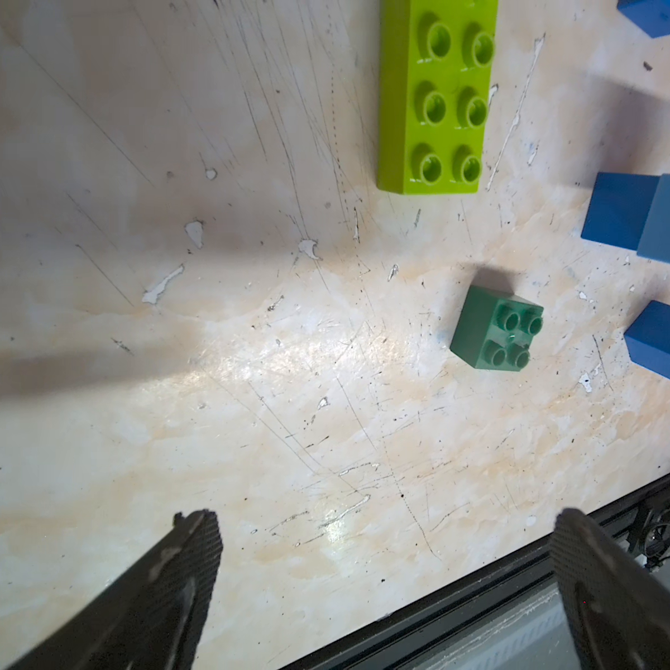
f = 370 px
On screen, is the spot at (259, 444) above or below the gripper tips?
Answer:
above
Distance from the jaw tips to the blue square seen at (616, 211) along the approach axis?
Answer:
12.3 cm
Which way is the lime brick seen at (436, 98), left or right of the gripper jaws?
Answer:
right
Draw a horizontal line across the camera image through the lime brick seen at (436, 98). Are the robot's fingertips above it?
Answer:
no
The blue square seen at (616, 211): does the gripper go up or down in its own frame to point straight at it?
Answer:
up
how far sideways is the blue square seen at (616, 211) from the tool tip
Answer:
right by 11.4 cm
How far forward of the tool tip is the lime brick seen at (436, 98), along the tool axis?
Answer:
6.8 cm
